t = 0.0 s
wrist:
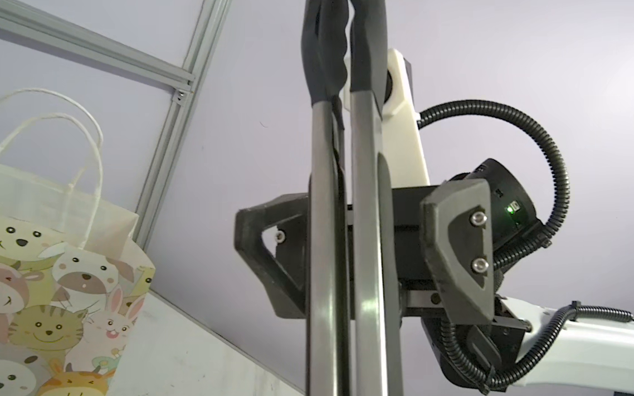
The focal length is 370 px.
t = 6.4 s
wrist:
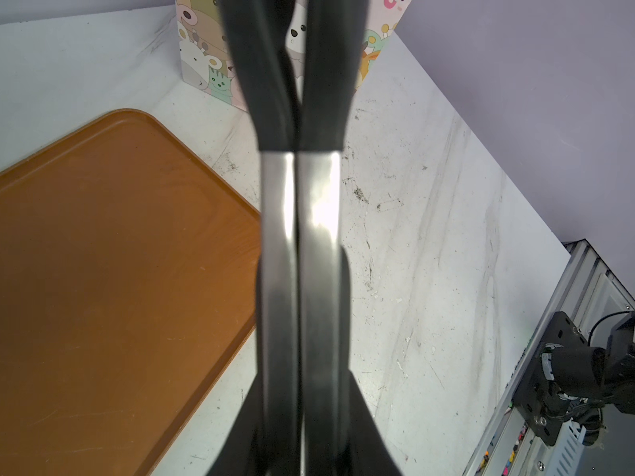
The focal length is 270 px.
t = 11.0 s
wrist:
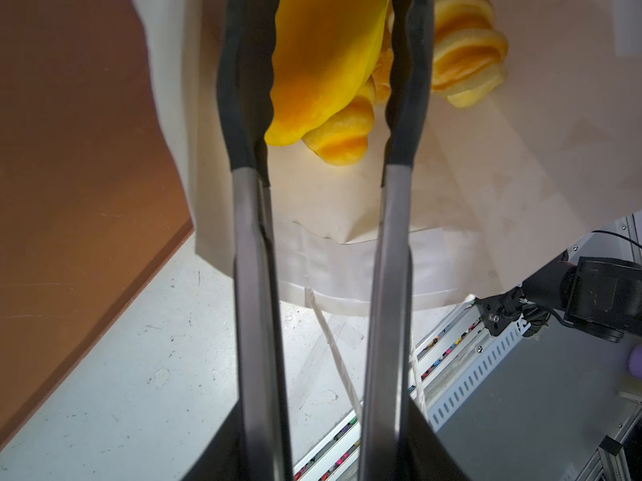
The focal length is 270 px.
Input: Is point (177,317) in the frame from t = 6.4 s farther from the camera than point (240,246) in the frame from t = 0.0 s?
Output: Yes
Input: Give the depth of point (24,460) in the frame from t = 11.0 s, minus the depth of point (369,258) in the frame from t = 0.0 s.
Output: 13.6 centimetres
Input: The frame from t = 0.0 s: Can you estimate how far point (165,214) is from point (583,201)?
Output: 81.4 centimetres
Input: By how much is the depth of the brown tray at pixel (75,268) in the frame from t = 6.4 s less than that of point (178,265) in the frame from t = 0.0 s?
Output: 60.6 centimetres
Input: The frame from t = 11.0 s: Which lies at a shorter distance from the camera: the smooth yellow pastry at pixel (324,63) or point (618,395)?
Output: The smooth yellow pastry at pixel (324,63)
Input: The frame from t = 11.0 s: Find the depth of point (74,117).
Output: 21.2 centimetres
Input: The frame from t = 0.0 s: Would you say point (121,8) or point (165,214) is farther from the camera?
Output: Point (165,214)
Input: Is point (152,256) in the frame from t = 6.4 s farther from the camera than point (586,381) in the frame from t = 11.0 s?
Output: No
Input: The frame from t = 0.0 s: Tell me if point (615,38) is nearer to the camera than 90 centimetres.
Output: Yes
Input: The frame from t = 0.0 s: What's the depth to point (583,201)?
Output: 59.6 centimetres
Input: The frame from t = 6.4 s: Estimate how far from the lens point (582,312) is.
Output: 51.0 centimetres
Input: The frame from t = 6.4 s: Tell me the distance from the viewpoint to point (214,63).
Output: 31.1 centimetres
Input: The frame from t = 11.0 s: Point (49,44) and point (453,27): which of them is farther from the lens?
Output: Point (49,44)
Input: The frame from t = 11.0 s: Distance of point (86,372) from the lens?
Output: 23.5 centimetres
